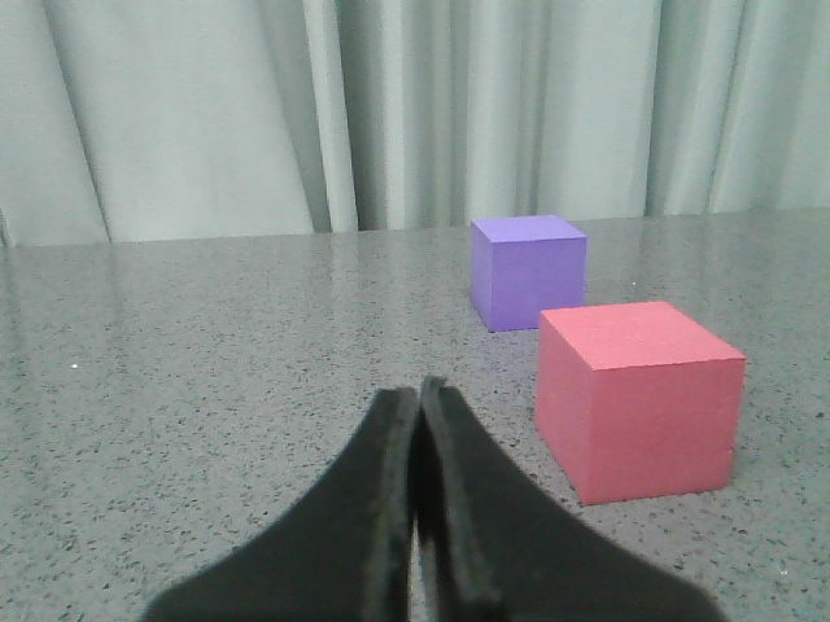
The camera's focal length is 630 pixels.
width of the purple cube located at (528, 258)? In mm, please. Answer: ~74mm.
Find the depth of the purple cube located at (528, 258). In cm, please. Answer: ~39.2cm.
